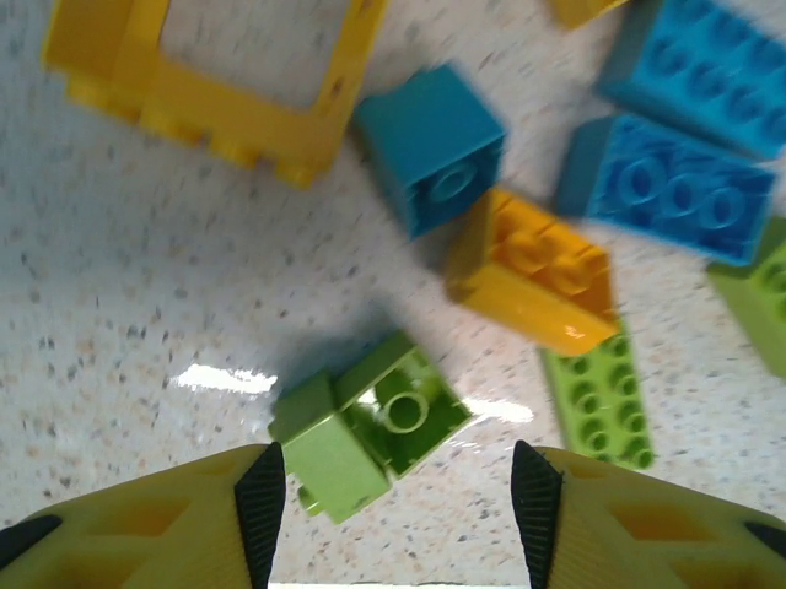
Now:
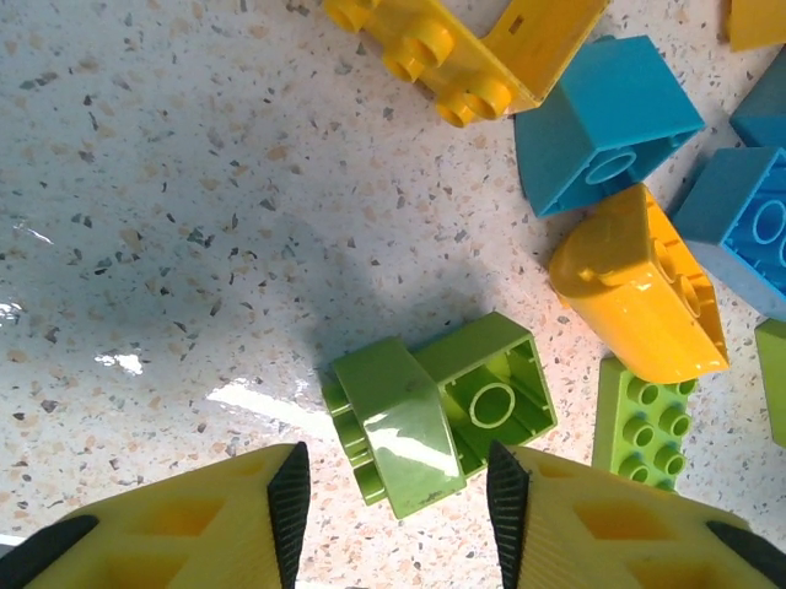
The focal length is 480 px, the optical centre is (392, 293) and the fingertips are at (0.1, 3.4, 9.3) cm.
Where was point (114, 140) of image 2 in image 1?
[51, 279]
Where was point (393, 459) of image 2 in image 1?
[318, 476]
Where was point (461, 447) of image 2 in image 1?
[391, 452]
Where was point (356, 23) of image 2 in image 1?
[194, 139]
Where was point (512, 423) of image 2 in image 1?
[430, 424]
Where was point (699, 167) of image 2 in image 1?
[573, 141]
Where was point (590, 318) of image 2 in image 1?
[486, 313]
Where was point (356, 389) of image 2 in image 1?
[288, 423]
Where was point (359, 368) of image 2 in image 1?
[293, 403]
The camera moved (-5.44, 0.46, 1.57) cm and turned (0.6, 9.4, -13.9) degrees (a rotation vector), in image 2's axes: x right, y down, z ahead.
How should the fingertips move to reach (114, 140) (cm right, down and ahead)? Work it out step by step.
Same point in image 1: (51, 279)
Lens distortion: small
With the camera's turn undone = (51, 279) rotated by (-0.6, -9.4, 13.9) degrees = (-68, 179)
Disparity in x = -68 - 114 = -182 px
Pixels from centre = -68 - 392 = -460 px
Depth = (focal length * move right - pixels from centre * move ahead) / disparity = (480 * (-5.44) - (-460) * 1.57) / (-182) = (-2611.2 - (-722.2)) / (-182) = -1889 / (-182) = 10.4 cm
Right of the camera = (x - centre x) * depth / focal length = (114 - 392) * 10.4 / 480 = -6.0 cm
Down from the camera = (y - centre y) * depth / focal length = (140 - 293) * 10.4 / 480 = -3.3 cm
Offset = (right, down, depth) - fingertips = (-6.0, -3.3, 10.4) - (0.1, 3.4, 9.3) = (-6.1, -6.7, 1.1) cm
Is that point where the fingertips would close? no
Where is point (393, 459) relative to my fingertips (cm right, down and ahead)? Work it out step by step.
Same point in image 1: (318, 476)
Lens distortion: small
With the camera's turn undone = (318, 476) rotated by (-0.6, -9.4, 13.9) degrees = (189, 456)
Disparity in x = 189 - 393 = -204 px
Pixels from centre = 189 - 392 = -203 px
Depth = (focal length * move right - pixels from centre * move ahead) / disparity = (480 * (-5.44) - (-203) * 1.57) / (-204) = (-2611.2 - (-318.71)) / (-204) = -2292.49 / (-204) = 11.2 cm
Right of the camera = (x - centre x) * depth / focal length = (393 - 392) * 11.2 / 480 = 0.0 cm
Down from the camera = (y - centre y) * depth / focal length = (459 - 293) * 11.2 / 480 = 3.9 cm
Offset = (right, down, depth) - fingertips = (0.0, 3.9, 11.2) - (0.1, 3.4, 9.3) = (-0.1, 0.5, 1.9) cm
Is that point where the fingertips would close? maybe
